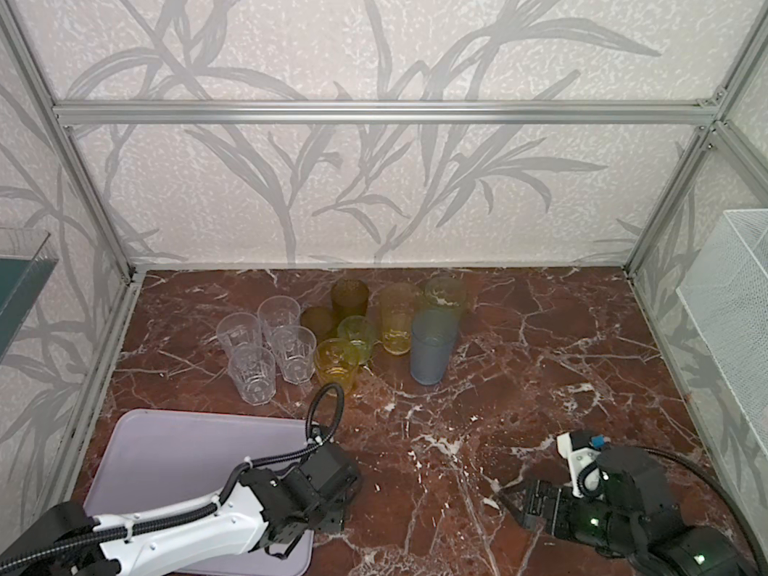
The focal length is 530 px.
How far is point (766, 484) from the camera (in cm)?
89.5
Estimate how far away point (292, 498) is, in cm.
62.7
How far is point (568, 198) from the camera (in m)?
1.15
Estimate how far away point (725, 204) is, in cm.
99.2
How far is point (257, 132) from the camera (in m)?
1.02
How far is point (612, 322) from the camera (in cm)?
114.8
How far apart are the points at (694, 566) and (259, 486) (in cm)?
45.9
